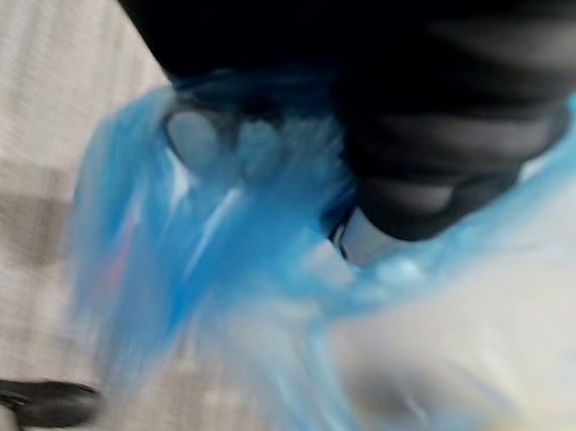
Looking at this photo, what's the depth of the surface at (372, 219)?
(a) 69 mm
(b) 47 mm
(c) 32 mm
(a) 69 mm
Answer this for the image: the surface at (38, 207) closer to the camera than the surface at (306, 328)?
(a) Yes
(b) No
(b) No
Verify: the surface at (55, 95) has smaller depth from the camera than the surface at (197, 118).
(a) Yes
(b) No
(b) No
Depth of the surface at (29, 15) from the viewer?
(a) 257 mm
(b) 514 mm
(b) 514 mm
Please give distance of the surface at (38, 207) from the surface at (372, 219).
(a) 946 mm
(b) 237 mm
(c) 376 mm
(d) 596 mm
(d) 596 mm
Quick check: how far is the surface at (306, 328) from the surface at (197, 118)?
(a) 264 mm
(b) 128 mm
(b) 128 mm
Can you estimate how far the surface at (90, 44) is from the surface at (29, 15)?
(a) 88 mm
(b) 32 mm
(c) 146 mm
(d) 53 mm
(a) 88 mm
